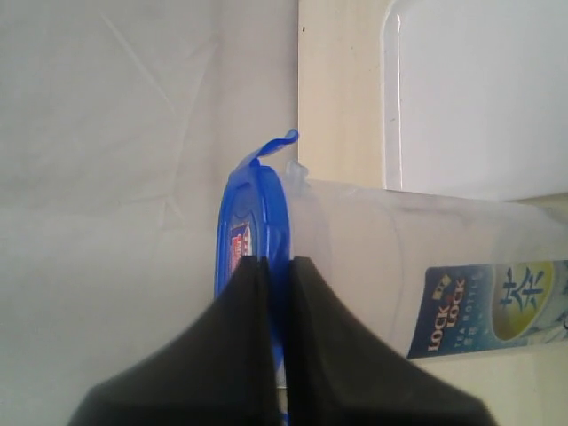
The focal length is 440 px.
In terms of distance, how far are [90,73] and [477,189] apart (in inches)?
19.05

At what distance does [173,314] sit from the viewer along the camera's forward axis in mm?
549

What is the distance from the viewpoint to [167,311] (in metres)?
0.55

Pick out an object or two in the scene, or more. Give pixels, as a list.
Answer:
- clear container (374, 258)
- blue lid (256, 201)

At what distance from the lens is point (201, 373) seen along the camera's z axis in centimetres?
6.2

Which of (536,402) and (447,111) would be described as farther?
(447,111)

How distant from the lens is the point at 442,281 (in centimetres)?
15.8

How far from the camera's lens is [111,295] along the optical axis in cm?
53.2

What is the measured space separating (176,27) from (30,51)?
7.17 inches

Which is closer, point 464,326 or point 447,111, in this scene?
point 464,326

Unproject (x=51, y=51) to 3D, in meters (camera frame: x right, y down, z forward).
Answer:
(-0.288, -0.177, 0.549)

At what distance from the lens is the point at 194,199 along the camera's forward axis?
576 mm

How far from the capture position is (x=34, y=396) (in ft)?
1.62

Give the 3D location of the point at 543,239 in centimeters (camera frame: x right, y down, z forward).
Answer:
(10.9, 1.9, 18.4)

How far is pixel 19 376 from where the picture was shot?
1.614ft

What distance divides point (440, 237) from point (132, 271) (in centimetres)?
45.7

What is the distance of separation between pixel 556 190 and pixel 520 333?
0.10 meters

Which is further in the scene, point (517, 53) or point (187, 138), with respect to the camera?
point (187, 138)
